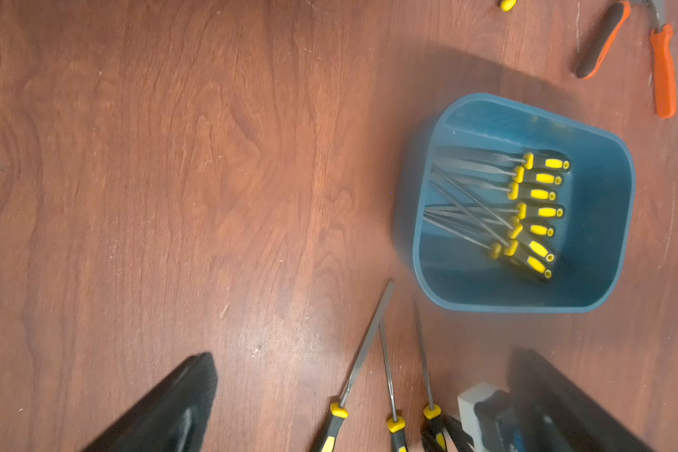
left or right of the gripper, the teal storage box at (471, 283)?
Right

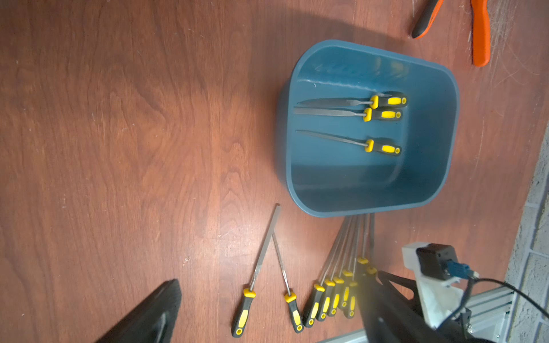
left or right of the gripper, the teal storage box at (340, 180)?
Right

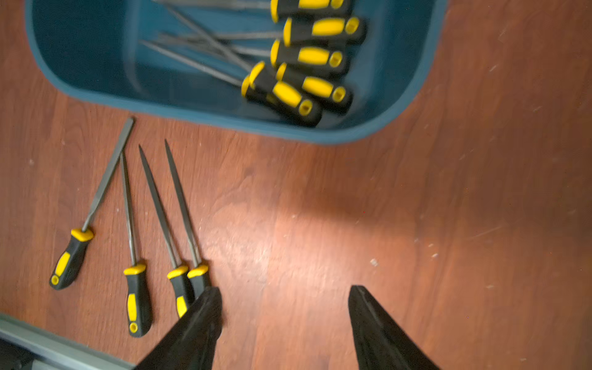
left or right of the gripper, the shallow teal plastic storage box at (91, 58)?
Left

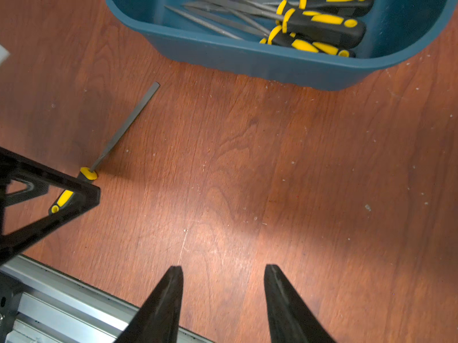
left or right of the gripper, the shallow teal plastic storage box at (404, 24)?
Right

